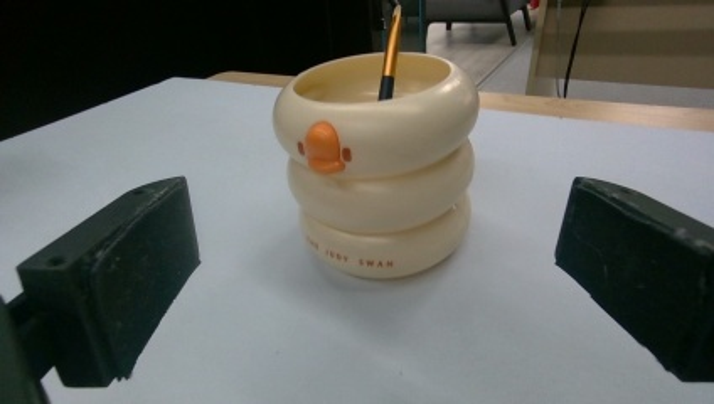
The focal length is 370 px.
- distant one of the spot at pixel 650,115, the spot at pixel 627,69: The spot at pixel 627,69.
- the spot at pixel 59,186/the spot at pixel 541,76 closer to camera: The spot at pixel 59,186.
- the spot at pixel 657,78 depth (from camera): 117.7cm.
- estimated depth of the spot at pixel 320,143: 15.0cm.
